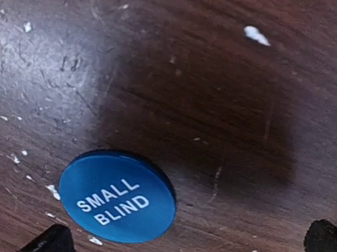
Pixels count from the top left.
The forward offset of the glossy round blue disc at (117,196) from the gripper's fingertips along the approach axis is 0.017 m.
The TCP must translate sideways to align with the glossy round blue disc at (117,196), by 0.029 m left.
